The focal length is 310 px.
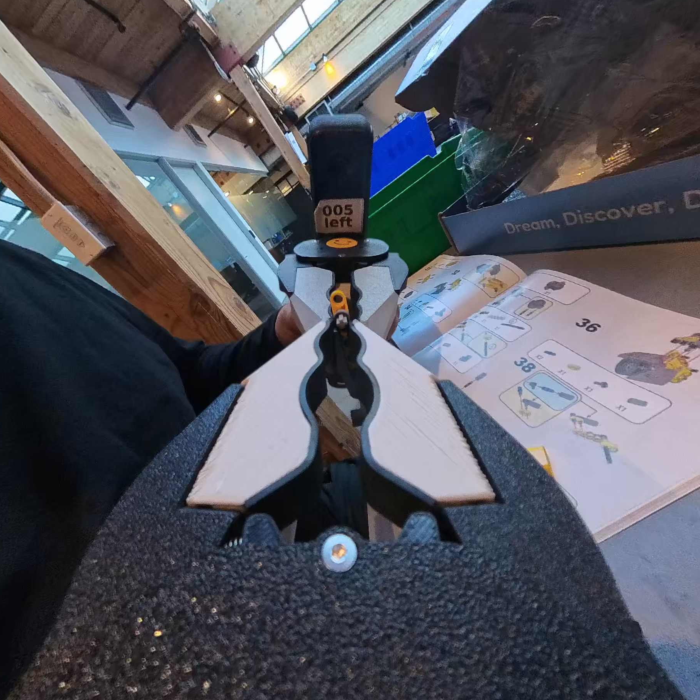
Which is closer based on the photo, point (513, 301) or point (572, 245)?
point (513, 301)

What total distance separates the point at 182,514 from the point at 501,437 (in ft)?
0.24

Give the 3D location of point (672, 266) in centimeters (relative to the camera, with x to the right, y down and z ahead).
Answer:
(20.2, -5.2, 20.2)

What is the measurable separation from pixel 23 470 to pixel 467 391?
260mm

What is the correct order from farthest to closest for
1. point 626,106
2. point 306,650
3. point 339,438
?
point 339,438 → point 626,106 → point 306,650

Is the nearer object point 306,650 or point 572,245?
point 306,650

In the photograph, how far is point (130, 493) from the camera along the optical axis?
0.06 m

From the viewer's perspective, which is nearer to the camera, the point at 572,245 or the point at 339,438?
the point at 572,245

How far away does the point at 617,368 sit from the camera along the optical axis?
0.17m

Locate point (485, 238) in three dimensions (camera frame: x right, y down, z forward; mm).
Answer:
(145, -120, 341)

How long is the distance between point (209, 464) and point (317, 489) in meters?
0.03

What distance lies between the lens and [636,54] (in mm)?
242

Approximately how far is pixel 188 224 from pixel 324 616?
4.93m

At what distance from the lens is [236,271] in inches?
182.14

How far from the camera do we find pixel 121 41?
3301 millimetres

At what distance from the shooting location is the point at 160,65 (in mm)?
3854

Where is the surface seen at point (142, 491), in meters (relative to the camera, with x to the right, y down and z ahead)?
(-0.044, 0.029, 0.063)

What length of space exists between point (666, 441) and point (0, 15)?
451.5 cm

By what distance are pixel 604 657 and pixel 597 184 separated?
281mm

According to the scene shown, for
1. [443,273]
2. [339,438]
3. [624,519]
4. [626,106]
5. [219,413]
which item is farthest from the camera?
[339,438]

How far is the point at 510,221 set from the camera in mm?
301

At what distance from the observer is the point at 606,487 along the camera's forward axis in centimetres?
13.3

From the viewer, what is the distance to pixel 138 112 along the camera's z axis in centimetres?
377.6
